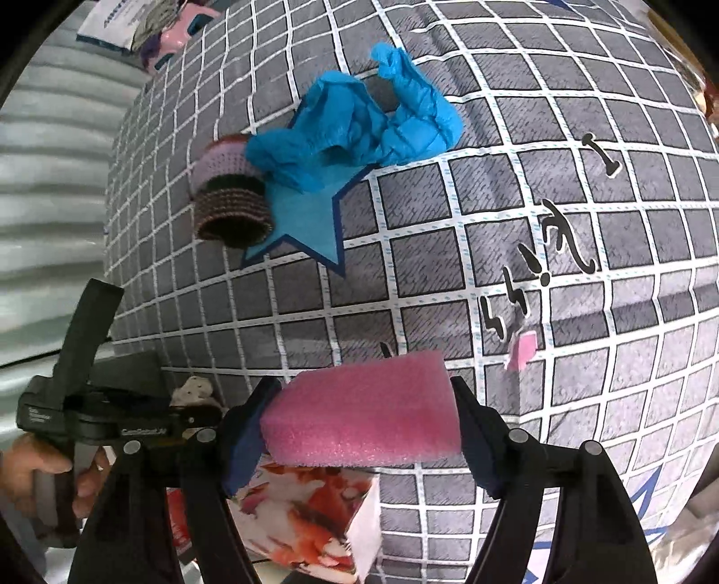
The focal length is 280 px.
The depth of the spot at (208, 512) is 0.044 m.
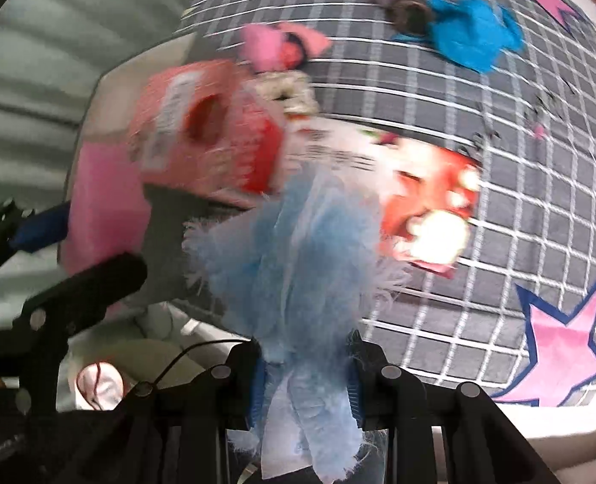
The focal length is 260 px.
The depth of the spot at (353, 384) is 0.077 m.
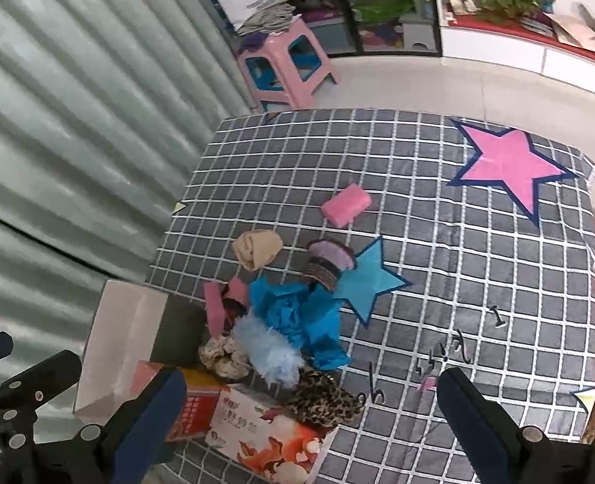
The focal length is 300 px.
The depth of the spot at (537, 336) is 0.289 m.
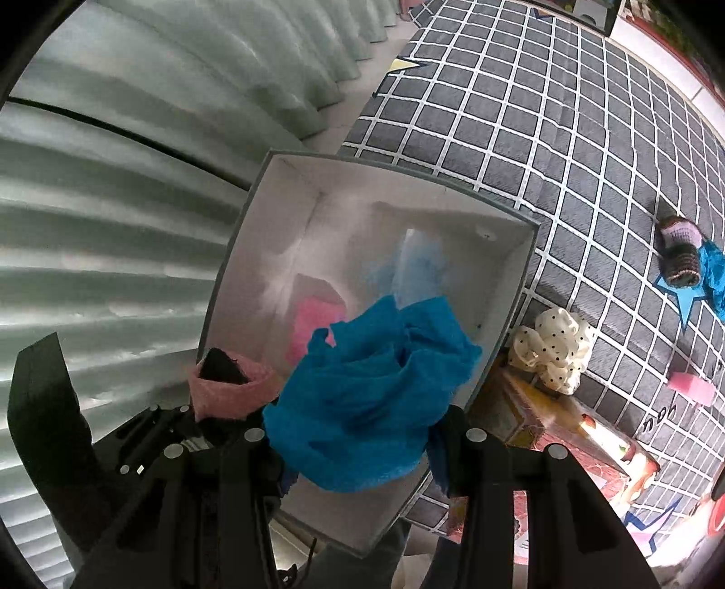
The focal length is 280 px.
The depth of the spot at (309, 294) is 0.282 m.
